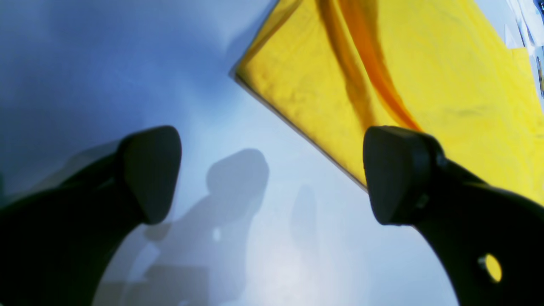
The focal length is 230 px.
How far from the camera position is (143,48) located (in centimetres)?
12.6

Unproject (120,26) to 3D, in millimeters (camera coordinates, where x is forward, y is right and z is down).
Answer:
(122, -83, -69)

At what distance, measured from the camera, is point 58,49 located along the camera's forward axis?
10.9 cm

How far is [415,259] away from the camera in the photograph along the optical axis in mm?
205

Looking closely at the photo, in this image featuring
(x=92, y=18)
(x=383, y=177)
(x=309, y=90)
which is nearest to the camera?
(x=383, y=177)

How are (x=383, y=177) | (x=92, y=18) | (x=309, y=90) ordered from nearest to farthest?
(x=383, y=177), (x=92, y=18), (x=309, y=90)

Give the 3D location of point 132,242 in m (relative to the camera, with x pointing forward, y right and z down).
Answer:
(0.114, -0.072, 0.043)

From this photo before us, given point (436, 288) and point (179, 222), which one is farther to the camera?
point (436, 288)

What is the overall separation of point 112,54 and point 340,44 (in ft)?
0.536

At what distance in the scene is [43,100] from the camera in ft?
0.344

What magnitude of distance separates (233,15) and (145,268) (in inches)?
6.28

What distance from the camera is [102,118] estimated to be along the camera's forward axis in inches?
4.50

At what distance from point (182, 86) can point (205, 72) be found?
0.017m

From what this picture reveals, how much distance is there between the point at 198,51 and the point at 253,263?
0.133 m

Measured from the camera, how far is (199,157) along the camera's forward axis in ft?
0.437

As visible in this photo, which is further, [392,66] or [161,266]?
[392,66]

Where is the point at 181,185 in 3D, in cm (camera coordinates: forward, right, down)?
(12.7, -5.2, 1.7)

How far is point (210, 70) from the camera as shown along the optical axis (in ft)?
0.464

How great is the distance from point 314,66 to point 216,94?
0.271ft

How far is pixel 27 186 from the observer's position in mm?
99

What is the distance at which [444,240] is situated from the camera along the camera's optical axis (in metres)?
0.062

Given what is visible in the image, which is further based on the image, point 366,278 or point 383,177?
point 366,278

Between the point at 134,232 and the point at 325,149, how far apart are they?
5.15 inches
